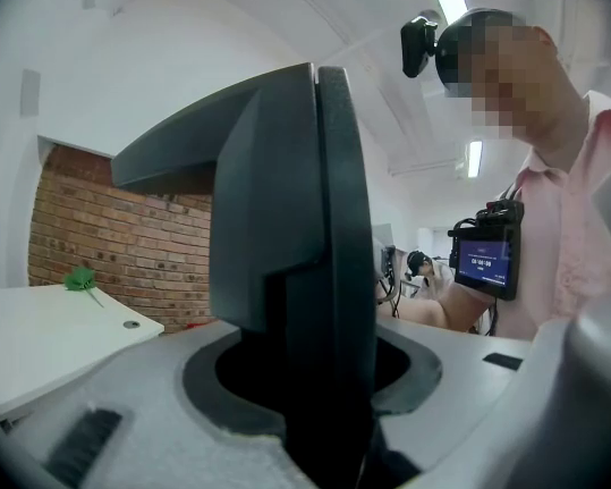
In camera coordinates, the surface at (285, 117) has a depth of 0.07 m.
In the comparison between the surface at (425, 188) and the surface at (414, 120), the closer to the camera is the surface at (414, 120).
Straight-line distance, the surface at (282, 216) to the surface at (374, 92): 2.48 m.
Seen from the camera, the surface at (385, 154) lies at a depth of 2.60 m.
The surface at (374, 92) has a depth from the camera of 1.52 m.
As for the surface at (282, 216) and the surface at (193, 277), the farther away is the surface at (193, 277).
